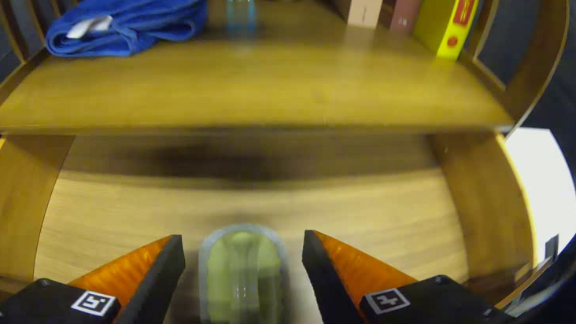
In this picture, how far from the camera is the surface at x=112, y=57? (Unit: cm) 19cm.
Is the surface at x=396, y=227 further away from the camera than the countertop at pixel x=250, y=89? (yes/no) Yes
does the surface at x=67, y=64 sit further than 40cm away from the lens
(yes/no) No
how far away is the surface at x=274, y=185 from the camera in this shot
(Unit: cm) About 27cm from the camera.
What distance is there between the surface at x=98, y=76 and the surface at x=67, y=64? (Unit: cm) approx 8cm
